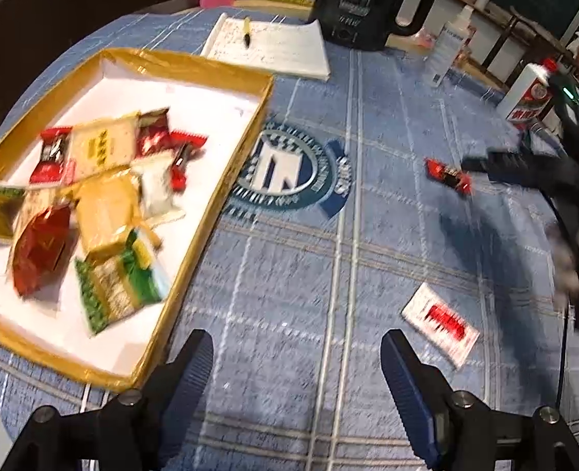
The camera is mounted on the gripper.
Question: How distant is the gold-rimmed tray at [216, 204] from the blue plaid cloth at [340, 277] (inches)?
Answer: 4.2 inches

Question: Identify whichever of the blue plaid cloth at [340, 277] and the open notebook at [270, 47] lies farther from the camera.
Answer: the open notebook

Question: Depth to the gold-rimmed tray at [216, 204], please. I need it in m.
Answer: 0.223 metres

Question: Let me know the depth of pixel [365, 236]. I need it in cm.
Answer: 26.8 centimetres

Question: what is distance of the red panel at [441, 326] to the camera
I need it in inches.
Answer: 8.9 inches

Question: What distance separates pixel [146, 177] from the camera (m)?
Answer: 0.219 metres

